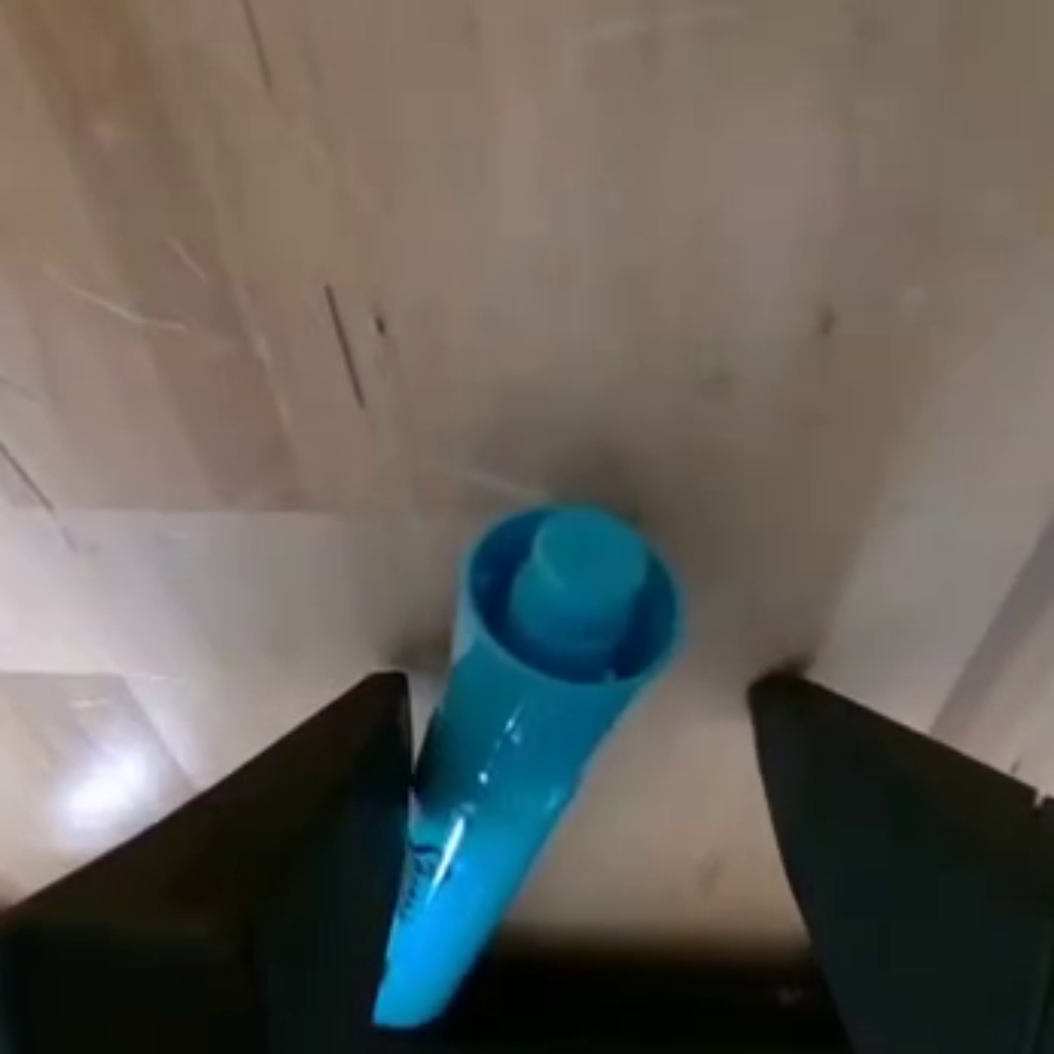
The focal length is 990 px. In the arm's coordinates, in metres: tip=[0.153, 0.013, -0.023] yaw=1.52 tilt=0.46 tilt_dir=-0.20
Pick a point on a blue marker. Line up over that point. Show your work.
Blue marker: pixel (516, 753)
Going straight down, the gripper lands at: (598, 720)
Offset right in the image ≈ -0.009 m
Offset up in the image ≈ 0.018 m (measured in the arm's xy plane; from this camera angle, the point appears below the landing spot)
Image right, in the arm's axes = (cos(yaw), sin(yaw)) = (cos(1.52), sin(1.52)) = (0.051, 0.999)
Image up, in the arm's axes = (-sin(yaw), cos(yaw)) = (-0.999, 0.051)
Move = offset right × image right + offset up × image up = -0.009 × (0.051, 0.999) + 0.018 × (-0.999, 0.051) = (-0.018, -0.008) m
Target = tip + move = (0.153, 0.013) + (-0.018, -0.008) = (0.135, 0.005) m
Distance to move = √((-0.018)² + (-0.008)²) = 0.01970 m
Lined up before the move (within 0.02 m)? 0.01970 < 0.02, so yes
